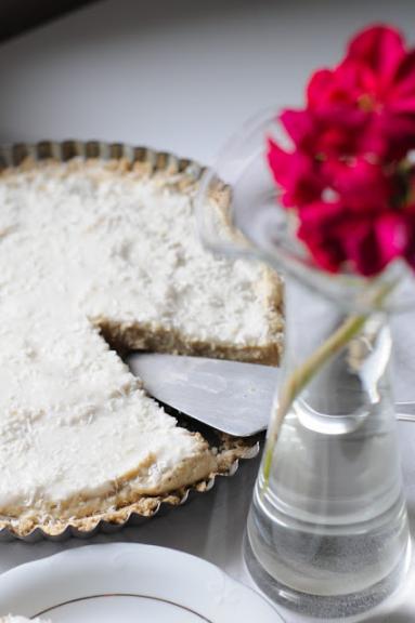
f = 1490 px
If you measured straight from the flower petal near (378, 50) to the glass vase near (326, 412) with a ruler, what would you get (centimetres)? 14.5 cm
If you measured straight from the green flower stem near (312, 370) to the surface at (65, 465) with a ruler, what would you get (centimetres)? 14.2 cm
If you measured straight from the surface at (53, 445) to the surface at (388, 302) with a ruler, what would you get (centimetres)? 20.7 cm
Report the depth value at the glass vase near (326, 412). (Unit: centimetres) 53.9 cm
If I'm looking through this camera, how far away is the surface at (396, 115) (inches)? 17.4 in
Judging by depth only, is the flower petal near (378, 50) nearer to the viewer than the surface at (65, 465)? Yes
